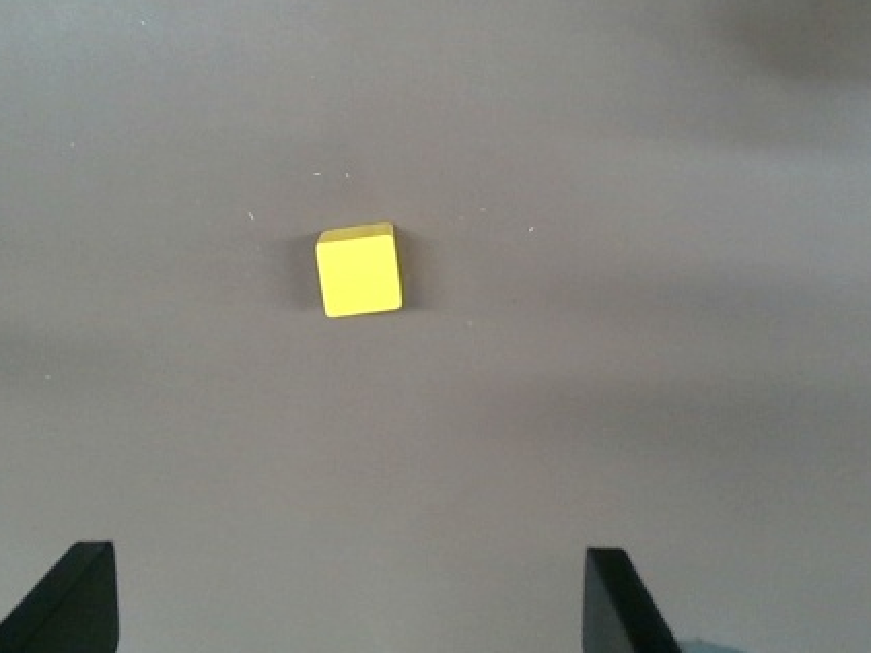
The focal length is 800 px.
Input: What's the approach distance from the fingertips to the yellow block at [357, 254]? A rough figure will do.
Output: Roughly 35cm.
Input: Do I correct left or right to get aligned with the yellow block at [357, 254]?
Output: I'm going with left.
